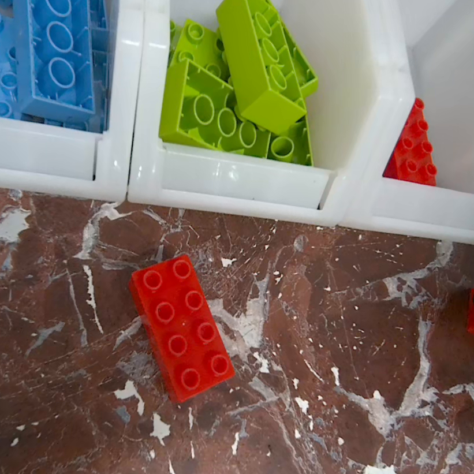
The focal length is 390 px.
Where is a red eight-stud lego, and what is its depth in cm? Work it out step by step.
Position in the image: (184, 328)
Opposite edges: (156, 264), (205, 391)
Apparent size = sqrt((205 - 156)**2 + (391 - 264)**2) = 136 px
Actual size ~ 6.3 cm
Distance from the camera = focal length * actual size / apparent size = 390 * 6.3 / 136 = 18.1 cm
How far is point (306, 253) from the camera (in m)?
0.245
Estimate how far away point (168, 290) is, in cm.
19.5
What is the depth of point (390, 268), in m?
0.260
